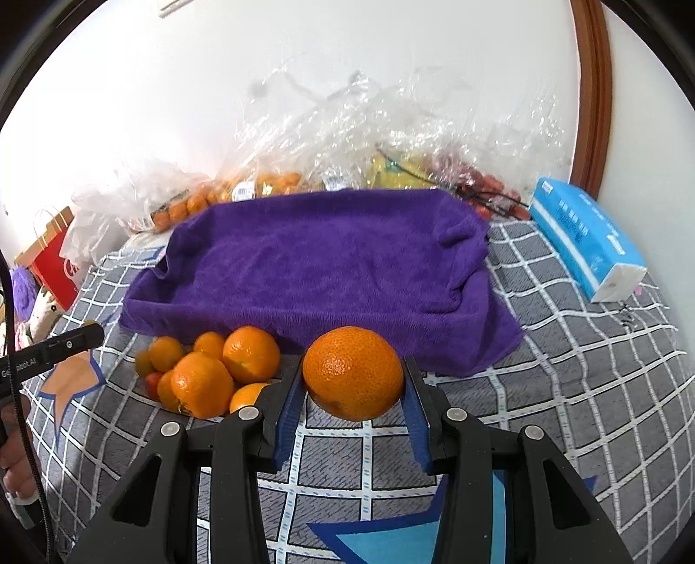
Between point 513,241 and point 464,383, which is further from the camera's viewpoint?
point 513,241

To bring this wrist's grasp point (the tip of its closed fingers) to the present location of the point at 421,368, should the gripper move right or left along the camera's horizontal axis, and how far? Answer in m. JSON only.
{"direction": "right", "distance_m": 0.046}

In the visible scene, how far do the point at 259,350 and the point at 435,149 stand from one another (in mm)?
314

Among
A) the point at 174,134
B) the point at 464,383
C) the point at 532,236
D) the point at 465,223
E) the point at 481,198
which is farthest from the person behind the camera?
the point at 174,134

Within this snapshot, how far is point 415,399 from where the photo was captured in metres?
0.09

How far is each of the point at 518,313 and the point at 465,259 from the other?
7.2cm

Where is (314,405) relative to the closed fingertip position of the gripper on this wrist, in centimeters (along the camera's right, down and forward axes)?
(-2.5, 3.4, 3.0)

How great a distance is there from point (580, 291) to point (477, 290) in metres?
0.14

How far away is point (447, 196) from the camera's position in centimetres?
27.9

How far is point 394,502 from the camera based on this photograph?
0.11 meters

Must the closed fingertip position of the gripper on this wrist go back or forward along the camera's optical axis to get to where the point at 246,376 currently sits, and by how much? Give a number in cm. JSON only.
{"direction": "forward", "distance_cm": 3.3}

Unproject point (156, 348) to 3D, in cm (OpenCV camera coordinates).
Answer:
(-16.2, 4.3, 17.5)

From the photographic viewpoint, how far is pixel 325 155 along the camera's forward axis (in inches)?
13.99

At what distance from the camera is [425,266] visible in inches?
9.72

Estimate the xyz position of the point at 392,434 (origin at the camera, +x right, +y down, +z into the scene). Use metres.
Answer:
(0.024, 0.082, 0.142)

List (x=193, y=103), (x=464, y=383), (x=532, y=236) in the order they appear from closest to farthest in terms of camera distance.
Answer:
(x=464, y=383) → (x=532, y=236) → (x=193, y=103)

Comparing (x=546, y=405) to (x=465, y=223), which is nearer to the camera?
(x=546, y=405)

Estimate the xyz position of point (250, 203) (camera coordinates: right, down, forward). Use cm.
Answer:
(-14.0, -12.7, 33.5)

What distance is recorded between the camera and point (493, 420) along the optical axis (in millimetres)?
134

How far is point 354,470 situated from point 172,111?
64.8 centimetres

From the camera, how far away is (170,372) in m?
0.16

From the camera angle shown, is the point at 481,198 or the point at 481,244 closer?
the point at 481,244

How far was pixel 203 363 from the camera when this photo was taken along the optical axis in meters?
0.14

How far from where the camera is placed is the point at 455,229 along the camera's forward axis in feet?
0.69

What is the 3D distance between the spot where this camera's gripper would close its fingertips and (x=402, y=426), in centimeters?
5.2

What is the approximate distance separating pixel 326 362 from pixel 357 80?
0.45 meters

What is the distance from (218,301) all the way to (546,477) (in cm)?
27.2
